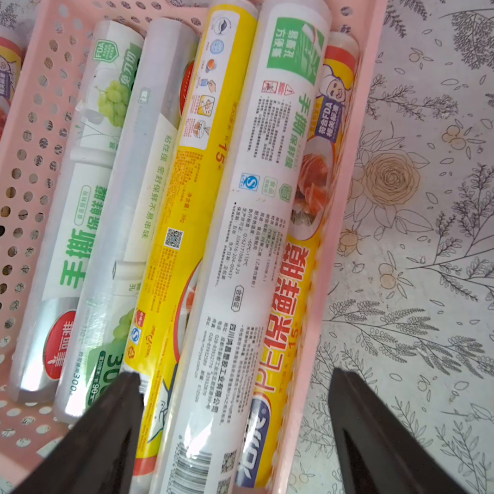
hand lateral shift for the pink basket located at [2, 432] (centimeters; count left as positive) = +16.4
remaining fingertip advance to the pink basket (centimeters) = 6.9
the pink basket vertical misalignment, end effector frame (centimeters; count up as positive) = -13.7
